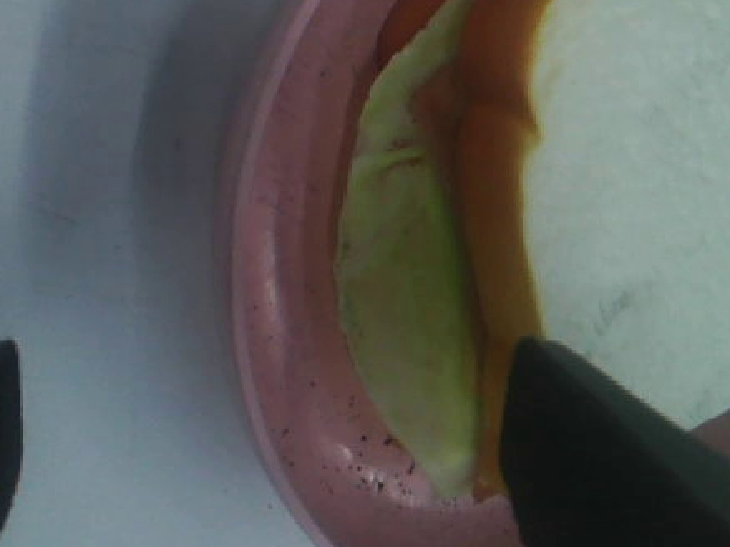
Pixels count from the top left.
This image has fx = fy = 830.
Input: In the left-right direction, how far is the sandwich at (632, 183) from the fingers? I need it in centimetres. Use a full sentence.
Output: Lining my fingers up with the sandwich at (632, 183) takes a sideways move of 8.6 centimetres right.
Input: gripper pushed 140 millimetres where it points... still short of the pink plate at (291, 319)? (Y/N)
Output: N
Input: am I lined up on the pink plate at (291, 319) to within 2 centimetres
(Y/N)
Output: N
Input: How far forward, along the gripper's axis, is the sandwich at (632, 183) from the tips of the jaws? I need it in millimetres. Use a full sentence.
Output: The sandwich at (632, 183) lies ahead of the gripper tips, along the gripper axis, by 78 millimetres.
